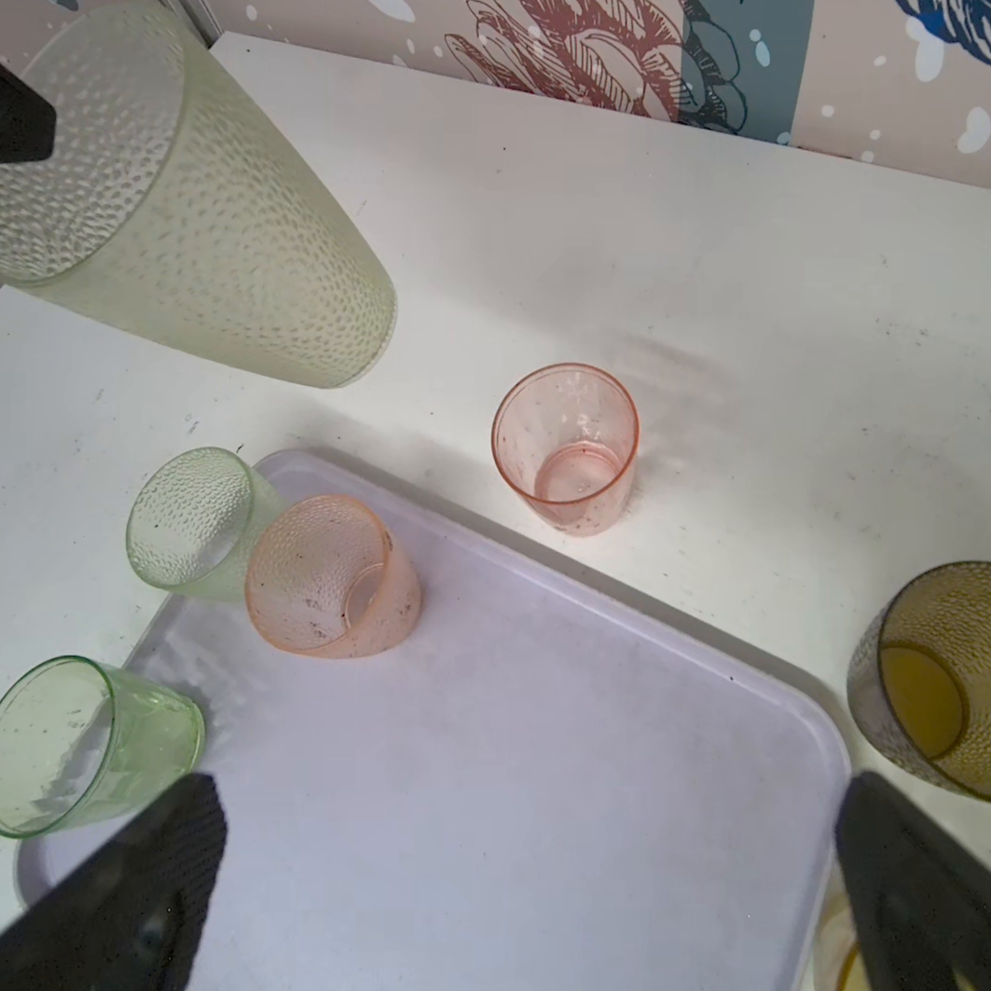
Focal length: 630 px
Raising the minimum range of a depth filter until one of the smooth green tumbler at pixel (89,704) or the dimpled pale green tumbler at pixel (175,227) is dropped, which goes first?
the dimpled pale green tumbler
Compared with the dimpled pale green tumbler at pixel (175,227), does the smooth green tumbler at pixel (89,704) have more room between it and the photo's top edge?
yes
In the camera's view, which direction should the gripper travel to reach the smooth green tumbler at pixel (89,704), left or right?
left
